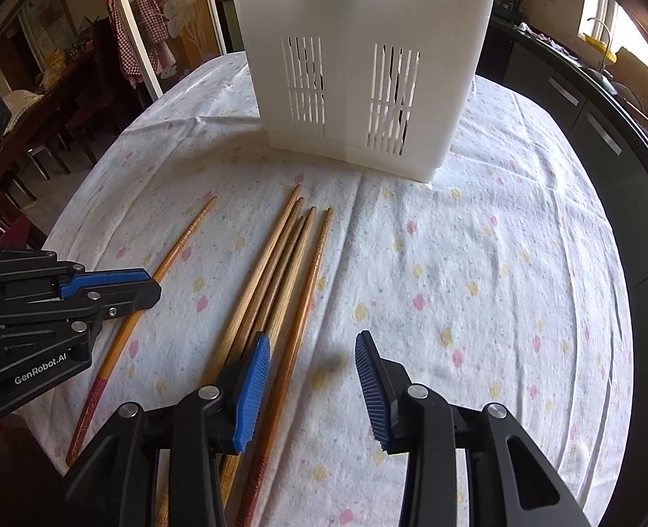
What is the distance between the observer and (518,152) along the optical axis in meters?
0.215

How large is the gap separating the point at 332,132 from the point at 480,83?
32.6 centimetres

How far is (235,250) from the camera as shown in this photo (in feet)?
0.530

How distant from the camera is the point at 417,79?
0.117m

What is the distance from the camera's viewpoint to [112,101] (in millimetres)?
1061

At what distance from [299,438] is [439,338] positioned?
0.289 feet

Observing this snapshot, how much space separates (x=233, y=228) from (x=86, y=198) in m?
0.196

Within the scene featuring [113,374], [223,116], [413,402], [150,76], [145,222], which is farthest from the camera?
[150,76]

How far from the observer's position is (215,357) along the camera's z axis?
128 mm

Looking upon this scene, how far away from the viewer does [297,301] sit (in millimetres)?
145

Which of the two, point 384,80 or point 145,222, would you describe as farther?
point 145,222

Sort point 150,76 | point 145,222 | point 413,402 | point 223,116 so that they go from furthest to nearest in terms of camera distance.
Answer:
point 150,76 → point 223,116 → point 145,222 → point 413,402

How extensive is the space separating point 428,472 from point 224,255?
0.152 metres

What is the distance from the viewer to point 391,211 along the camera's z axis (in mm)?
172

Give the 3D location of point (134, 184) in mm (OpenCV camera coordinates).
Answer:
(-170, -74, 198)

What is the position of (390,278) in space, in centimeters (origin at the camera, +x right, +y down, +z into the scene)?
(3.7, 0.8, 15.1)

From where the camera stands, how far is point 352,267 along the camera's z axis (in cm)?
15.4

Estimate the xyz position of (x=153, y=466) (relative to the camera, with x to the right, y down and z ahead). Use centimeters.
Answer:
(-4.7, 5.7, 4.9)

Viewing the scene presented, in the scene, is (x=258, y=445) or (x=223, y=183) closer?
(x=258, y=445)

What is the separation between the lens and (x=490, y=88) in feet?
0.966

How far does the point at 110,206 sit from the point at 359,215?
0.215 meters

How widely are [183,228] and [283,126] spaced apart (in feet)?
0.334
